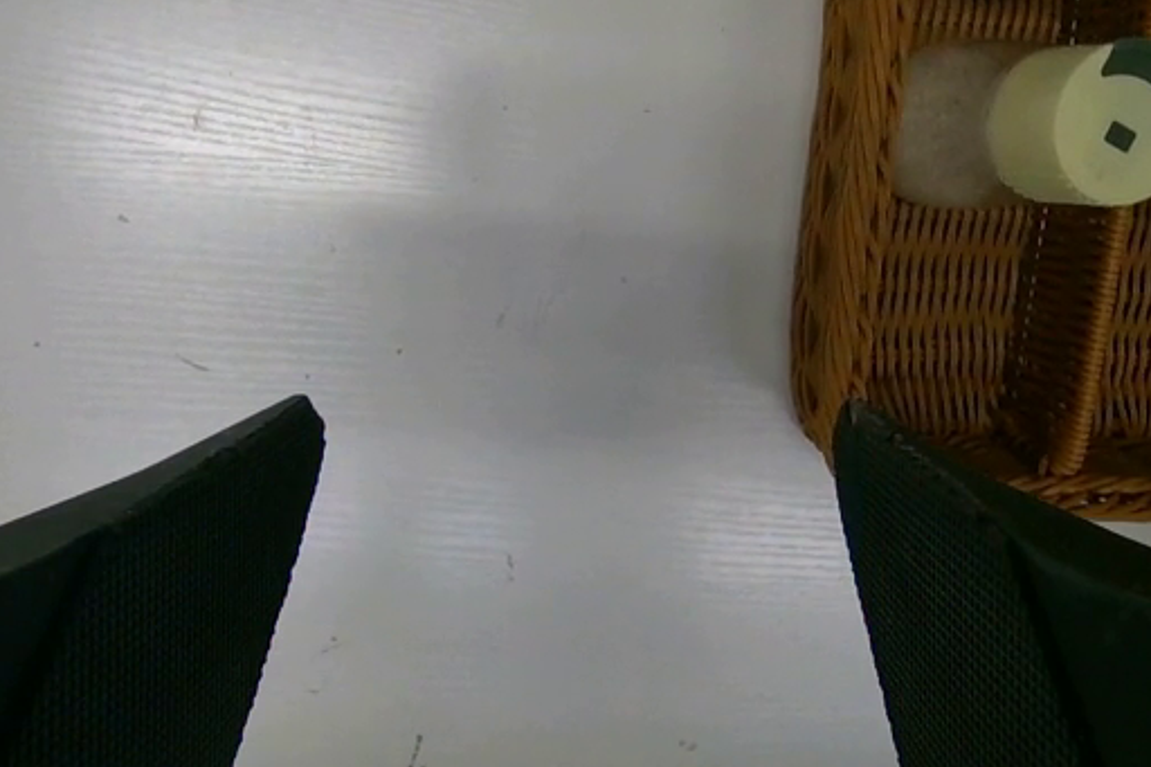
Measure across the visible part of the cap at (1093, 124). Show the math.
Real size ≈ 4.3 cm
Edges: (1093, 48), (1093, 203)
Apparent size = 203 − 48 = 155 px
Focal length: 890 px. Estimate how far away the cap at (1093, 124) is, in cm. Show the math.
Distance = focal length × real size ÷ apparent size = 890 × 4.3 ÷ 155 = 24.7 cm
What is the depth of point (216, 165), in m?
0.32
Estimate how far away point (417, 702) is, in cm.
36.8
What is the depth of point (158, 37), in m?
0.31
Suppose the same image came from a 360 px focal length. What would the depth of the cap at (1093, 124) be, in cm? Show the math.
Distance = focal length × real size ÷ apparent size = 360 × 4.3 ÷ 155 = 10.0 cm
